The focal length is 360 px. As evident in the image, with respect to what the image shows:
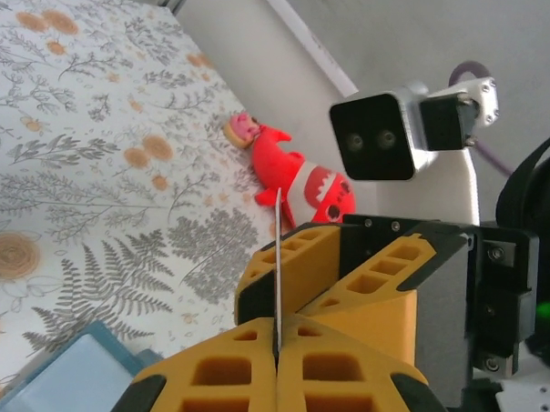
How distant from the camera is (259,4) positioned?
27.89 inches

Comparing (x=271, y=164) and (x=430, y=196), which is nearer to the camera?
(x=430, y=196)

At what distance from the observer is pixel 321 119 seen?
2.409ft

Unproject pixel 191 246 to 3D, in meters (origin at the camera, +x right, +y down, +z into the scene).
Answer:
(-0.093, 0.045, 0.400)

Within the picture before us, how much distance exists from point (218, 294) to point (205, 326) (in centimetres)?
4.2

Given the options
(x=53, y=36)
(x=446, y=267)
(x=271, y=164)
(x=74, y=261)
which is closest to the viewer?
(x=446, y=267)

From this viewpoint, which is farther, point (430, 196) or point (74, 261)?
point (74, 261)

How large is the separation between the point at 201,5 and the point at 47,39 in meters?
0.422

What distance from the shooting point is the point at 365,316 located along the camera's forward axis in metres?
0.107

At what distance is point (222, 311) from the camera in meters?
0.383

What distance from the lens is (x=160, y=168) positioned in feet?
1.415

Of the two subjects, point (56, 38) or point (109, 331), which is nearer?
point (109, 331)

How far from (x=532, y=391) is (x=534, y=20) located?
0.514 m

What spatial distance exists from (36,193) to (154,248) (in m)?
0.116

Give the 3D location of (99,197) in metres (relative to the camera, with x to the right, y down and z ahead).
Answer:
(-0.174, -0.008, 0.351)

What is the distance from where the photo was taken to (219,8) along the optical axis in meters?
0.740

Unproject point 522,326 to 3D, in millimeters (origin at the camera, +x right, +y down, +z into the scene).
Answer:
(94, 46, 137)

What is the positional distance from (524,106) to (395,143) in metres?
0.555

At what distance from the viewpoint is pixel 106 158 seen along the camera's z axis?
382mm

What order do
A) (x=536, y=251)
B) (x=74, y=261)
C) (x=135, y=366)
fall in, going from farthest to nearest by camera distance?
(x=74, y=261)
(x=135, y=366)
(x=536, y=251)

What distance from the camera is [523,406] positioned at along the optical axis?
0.352 meters

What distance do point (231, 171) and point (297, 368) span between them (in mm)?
475

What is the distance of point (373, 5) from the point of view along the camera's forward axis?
0.622 meters
